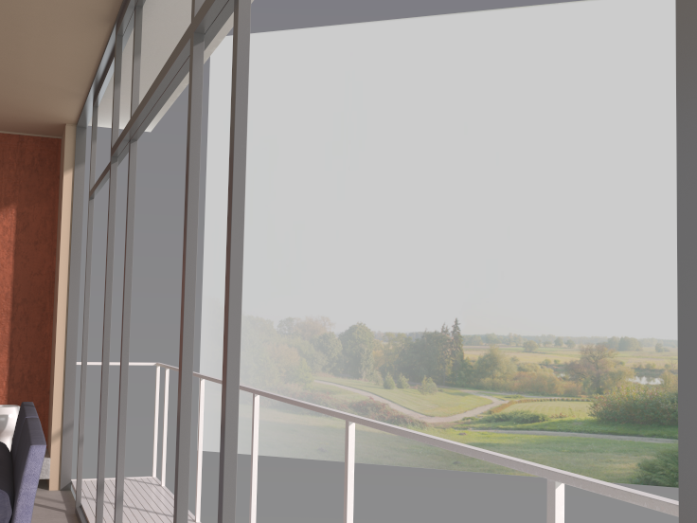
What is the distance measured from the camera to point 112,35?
496 cm

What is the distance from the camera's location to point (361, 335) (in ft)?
78.4

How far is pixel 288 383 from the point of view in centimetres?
2441

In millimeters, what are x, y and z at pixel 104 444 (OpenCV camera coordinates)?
(-1360, 1022, 4631)

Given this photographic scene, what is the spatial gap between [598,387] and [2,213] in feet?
58.0

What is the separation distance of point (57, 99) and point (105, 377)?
2.79 metres

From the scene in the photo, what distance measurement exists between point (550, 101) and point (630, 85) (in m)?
2.03

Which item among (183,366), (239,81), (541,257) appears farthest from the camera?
(541,257)

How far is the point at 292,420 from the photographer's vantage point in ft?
79.7

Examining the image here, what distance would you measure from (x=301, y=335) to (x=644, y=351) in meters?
9.32

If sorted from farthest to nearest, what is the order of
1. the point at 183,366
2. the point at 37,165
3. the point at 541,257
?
the point at 541,257 → the point at 37,165 → the point at 183,366

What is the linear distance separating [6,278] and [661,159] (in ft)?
60.5

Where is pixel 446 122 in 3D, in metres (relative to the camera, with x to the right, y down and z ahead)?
(2.74, -3.89, 23.68)

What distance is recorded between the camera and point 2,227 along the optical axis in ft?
24.8

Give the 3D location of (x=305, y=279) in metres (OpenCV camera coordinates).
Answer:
(-1.26, 0.54, 24.52)

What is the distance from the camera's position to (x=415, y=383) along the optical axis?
23.3 m

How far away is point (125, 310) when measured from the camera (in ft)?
13.9

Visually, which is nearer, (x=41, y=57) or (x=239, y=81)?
(x=239, y=81)

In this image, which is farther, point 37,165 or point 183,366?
point 37,165

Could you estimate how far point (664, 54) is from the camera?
22.2 metres

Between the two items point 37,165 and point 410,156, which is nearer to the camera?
point 37,165

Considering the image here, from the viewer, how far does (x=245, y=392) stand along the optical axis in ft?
81.3

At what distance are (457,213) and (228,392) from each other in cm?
2145
